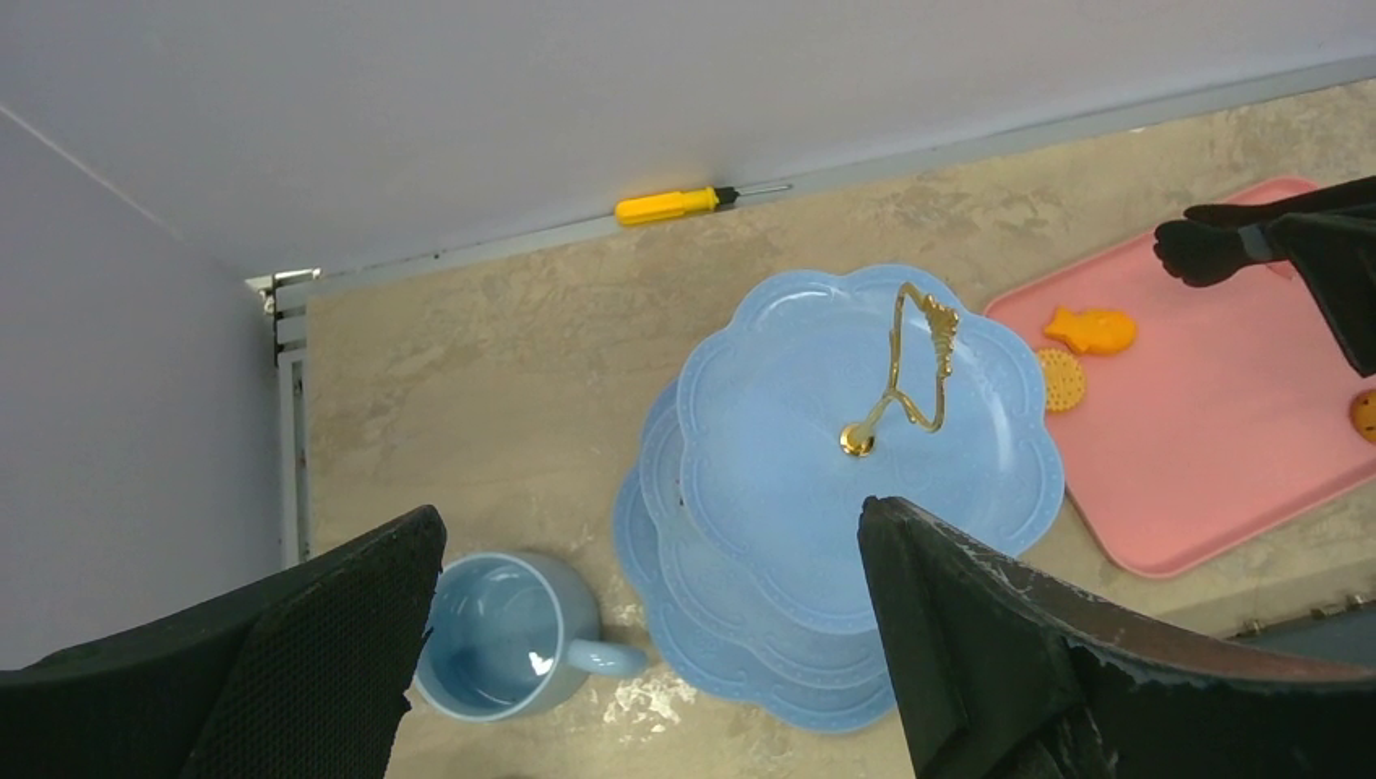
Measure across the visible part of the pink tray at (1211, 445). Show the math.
True size: about 22.5 cm
Edge pixels: (1126, 242), (1267, 527)
Apparent size = sqrt((1267 - 1126)^2 + (527 - 242)^2) = 318 px
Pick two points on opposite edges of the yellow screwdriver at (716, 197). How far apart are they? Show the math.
True size: about 14.7 cm
Edge pixels: (616, 214), (790, 185)
Apparent size = sqrt((790 - 616)^2 + (214 - 185)^2) = 176 px
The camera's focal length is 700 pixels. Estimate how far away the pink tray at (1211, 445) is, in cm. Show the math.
Depth = focal length * true size / apparent size = 700 * 22.5 / 318 = 49.5 cm
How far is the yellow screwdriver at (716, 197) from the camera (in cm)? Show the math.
Depth = focal length * true size / apparent size = 700 * 14.7 / 176 = 58.5 cm
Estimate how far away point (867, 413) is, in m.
0.298
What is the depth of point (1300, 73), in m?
0.584
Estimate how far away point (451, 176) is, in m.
0.506
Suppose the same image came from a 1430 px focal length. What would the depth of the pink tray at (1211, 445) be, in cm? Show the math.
Depth = focal length * true size / apparent size = 1430 * 22.5 / 318 = 101.2 cm
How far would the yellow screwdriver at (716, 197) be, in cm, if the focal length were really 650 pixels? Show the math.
Depth = focal length * true size / apparent size = 650 * 14.7 / 176 = 54.3 cm
